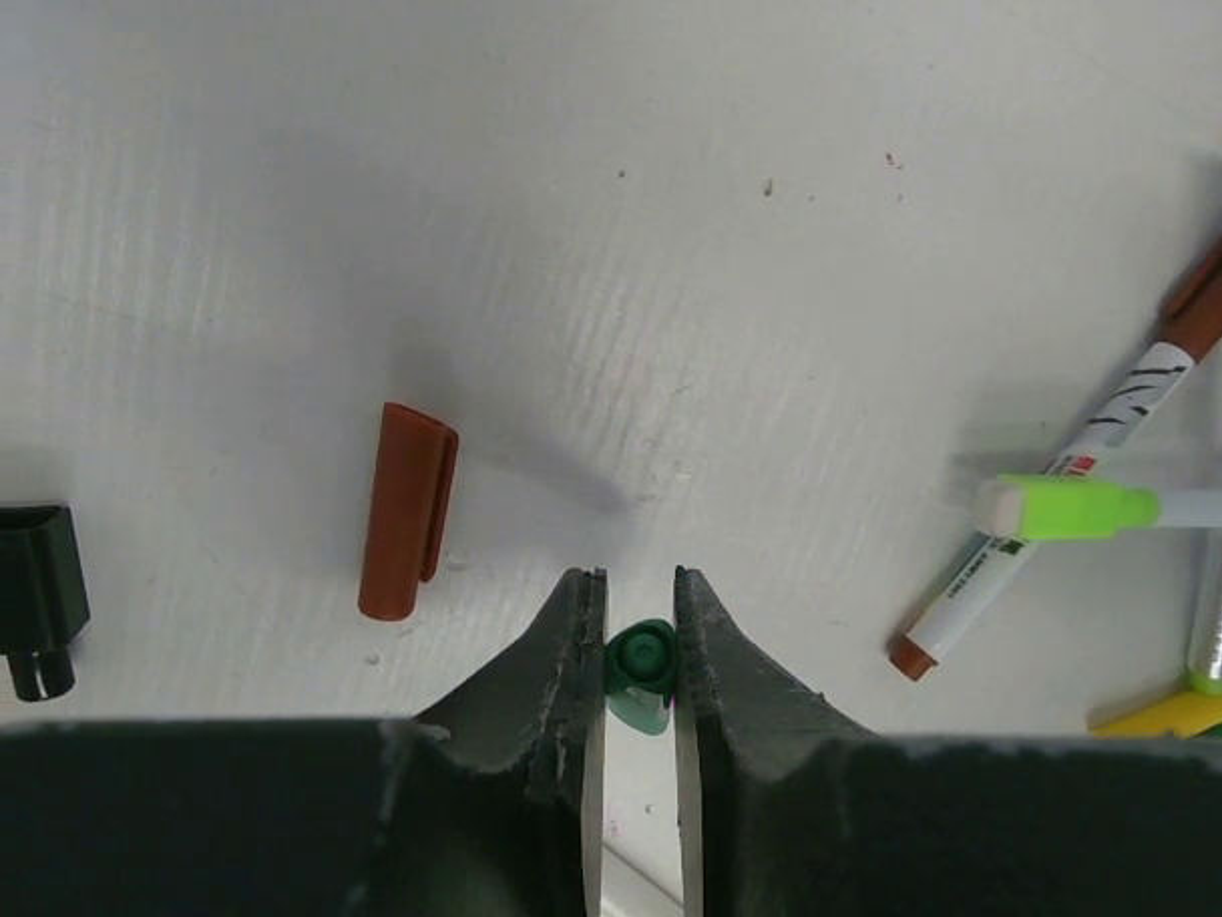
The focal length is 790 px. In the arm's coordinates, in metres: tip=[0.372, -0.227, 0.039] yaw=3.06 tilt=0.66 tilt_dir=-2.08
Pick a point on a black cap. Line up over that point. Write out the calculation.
Black cap: pixel (43, 584)
Where the gripper would land: (615, 547)
Gap right in the image ≈ -0.104 m
Gap up in the image ≈ 0.007 m (as if seen from straight overhead; perspective puts the point's pixel below the landing spot)
Image right, in the arm's axes = (cos(yaw), sin(yaw)) = (cos(3.06), sin(3.06)) = (-0.997, 0.082)
Image up, in the arm's axes = (-sin(yaw), cos(yaw)) = (-0.082, -0.997)
Move = gap right × image right + gap up × image up = -0.104 × (-0.997, 0.082) + 0.007 × (-0.082, -0.997) = (0.103, -0.016) m
New position = tip + move = (0.372, -0.227) + (0.103, -0.016) = (0.475, -0.243) m
Length of the move = √(0.103² + (-0.016)²) = 0.104 m
Lined up to begin with (within 0.02 m)? 0.104 ≥ 0.02, so no
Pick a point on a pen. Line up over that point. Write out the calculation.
Pen: pixel (1202, 310)
Where the gripper would land: (615, 547)
Gap right in the image ≈ 0.138 m
Gap up in the image ≈ 0.048 m
Image right, in the arm's axes = (cos(yaw), sin(yaw)) = (cos(3.06), sin(3.06)) = (-0.997, 0.082)
Image up, in the arm's axes = (-sin(yaw), cos(yaw)) = (-0.082, -0.997)
Move = gap right × image right + gap up × image up = 0.138 × (-0.997, 0.082) + 0.048 × (-0.082, -0.997) = (-0.142, -0.037) m
New position = tip + move = (0.372, -0.227) + (-0.142, -0.037) = (0.230, -0.264) m
Length of the move = √((-0.142)² + (-0.037)²) = 0.147 m
Lined up to begin with (within 0.02 m)? 0.147 ≥ 0.02, so no
